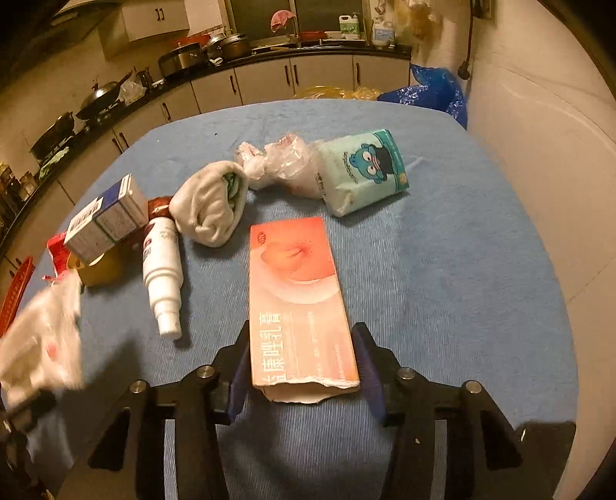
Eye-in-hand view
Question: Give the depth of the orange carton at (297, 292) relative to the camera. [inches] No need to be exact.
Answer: 5 inches

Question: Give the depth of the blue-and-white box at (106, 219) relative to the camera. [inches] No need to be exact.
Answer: 5 inches

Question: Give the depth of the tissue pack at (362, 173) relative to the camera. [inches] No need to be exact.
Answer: 6 inches

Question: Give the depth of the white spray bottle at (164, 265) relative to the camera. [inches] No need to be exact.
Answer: 5 inches

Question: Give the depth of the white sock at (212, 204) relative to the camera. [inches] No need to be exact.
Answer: 6 inches

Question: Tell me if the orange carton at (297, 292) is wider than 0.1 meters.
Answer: no

